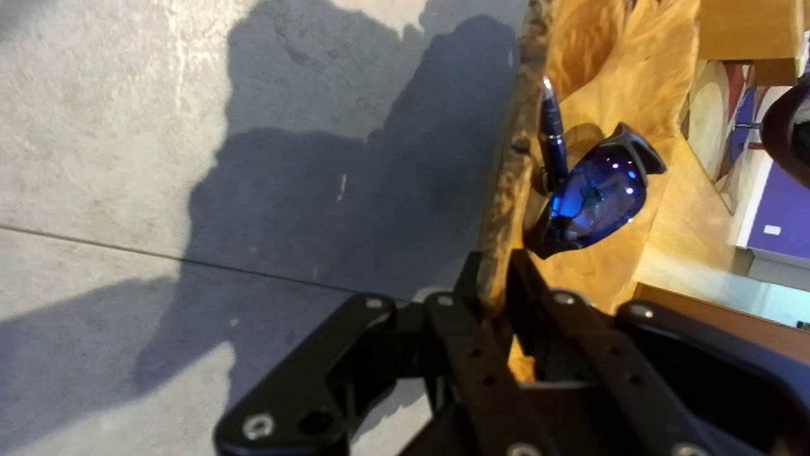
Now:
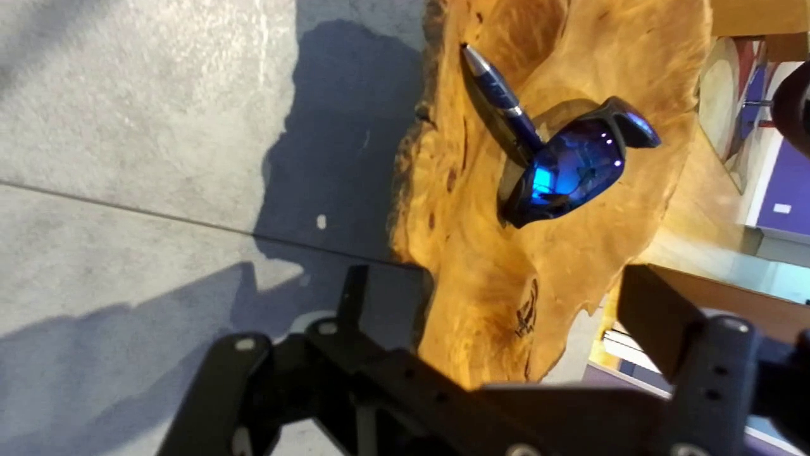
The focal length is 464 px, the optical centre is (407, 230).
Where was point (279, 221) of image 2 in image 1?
[199, 244]
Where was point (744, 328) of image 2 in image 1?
on the gripper
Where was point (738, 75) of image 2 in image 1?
[728, 98]
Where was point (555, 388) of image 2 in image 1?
on the gripper
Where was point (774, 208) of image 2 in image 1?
[765, 229]
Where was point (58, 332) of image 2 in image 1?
out of view
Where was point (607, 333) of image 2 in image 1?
hidden
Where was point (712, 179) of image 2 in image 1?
[702, 199]
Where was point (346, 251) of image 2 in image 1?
[276, 274]
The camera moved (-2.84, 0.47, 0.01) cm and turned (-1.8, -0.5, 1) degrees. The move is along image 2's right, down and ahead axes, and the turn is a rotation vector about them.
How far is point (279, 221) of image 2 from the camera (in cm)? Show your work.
Match in image 1: (199, 244)
Lens distortion: small
With the camera's turn undone = (199, 244) rotated by (1.8, 0.5, -1) degrees = (204, 233)
Parallax in x = 204 - 279 = -75 px
Pixels from centre = 204 - 407 = -203 px
Depth = (focal length * move right - pixels from centre * move ahead) / parallax = (464 * (-2.84) - (-203) * 0.01) / (-75) = (-1317.76 - (-2.03)) / (-75) = -1315.73 / (-75) = 17.5 cm
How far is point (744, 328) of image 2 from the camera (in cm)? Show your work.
Match in image 1: it moves with the camera, so can't triangulate
Depth ~ 11.4 cm
